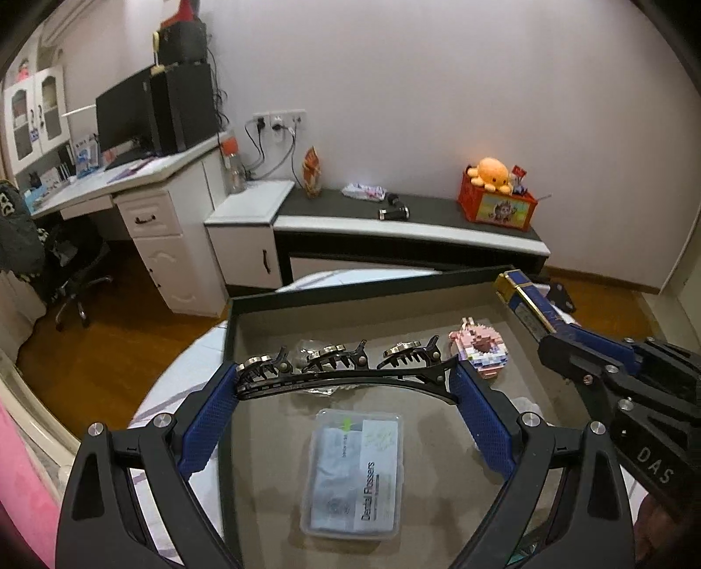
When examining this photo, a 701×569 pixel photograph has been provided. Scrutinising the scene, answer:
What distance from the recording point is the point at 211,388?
86mm

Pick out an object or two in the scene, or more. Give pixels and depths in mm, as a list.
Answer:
- dark tray (333, 293): 222 mm

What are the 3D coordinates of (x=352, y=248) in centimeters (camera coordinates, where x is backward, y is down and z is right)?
(-100.2, -14.7, 3.0)

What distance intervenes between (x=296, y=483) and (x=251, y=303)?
144mm

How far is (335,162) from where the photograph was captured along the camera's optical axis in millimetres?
1123

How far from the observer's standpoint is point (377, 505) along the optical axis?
4.61 inches

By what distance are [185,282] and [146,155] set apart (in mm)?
601

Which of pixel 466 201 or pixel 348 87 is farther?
pixel 466 201

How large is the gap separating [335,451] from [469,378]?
9.8 cm

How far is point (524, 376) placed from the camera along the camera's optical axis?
0.205m

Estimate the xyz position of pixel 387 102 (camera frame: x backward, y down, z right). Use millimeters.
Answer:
(-913, -766, 179)

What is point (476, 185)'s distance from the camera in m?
0.926

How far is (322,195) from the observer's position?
3.720ft

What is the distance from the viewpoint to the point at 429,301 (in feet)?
0.800

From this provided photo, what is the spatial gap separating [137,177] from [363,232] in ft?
2.733

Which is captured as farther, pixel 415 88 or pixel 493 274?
pixel 415 88

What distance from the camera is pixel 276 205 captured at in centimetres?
102.4

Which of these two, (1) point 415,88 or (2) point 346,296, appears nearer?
(2) point 346,296
